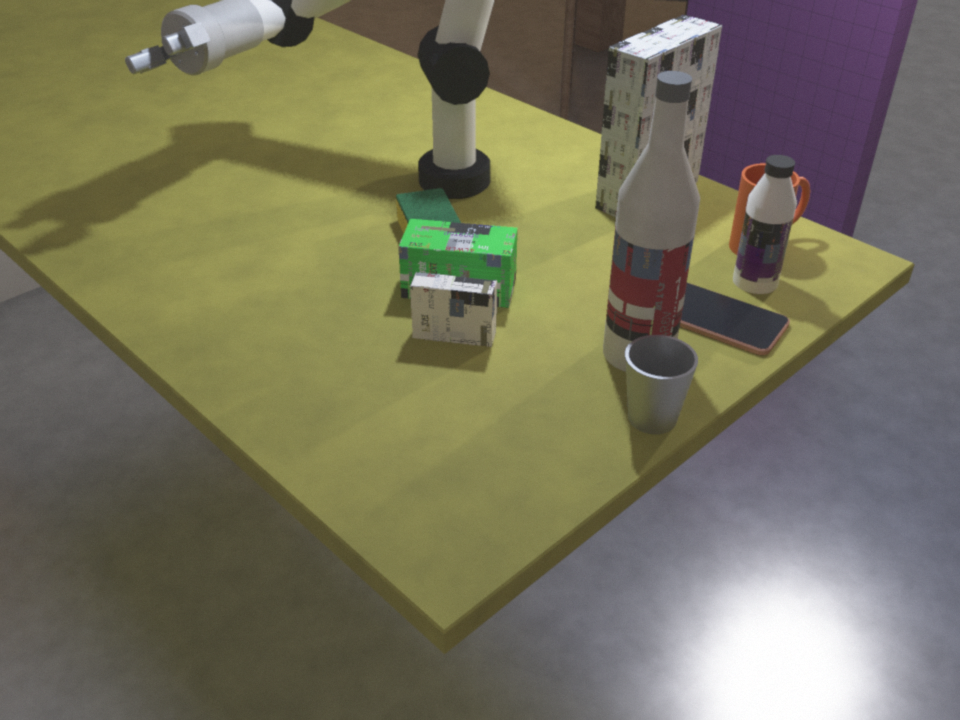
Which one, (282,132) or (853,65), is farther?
(853,65)

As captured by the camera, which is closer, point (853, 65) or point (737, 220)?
point (737, 220)

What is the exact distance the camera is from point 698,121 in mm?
1262

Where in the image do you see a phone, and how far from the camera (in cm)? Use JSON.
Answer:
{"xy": [732, 320], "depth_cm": 106.6}

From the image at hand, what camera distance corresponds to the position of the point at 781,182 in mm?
1047

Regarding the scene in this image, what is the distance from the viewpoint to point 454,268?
1.07m

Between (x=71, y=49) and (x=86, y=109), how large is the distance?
0.28 m

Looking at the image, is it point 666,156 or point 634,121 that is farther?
point 634,121

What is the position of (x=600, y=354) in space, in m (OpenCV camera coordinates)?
(0.127, -0.006, 1.031)

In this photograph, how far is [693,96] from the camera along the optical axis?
4.018ft

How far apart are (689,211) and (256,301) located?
0.50 meters

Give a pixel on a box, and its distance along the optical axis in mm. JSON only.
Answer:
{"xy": [459, 254], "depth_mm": 1063}

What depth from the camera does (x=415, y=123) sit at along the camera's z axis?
1.48m

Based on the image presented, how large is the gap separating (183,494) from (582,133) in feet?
3.30

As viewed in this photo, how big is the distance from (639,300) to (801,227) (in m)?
0.40

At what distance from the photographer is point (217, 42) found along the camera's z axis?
45.72 inches

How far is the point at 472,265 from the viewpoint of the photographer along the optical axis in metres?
1.07

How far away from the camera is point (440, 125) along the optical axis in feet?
4.11

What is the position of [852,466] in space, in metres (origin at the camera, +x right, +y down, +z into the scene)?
(0.730, 0.209, 1.913)
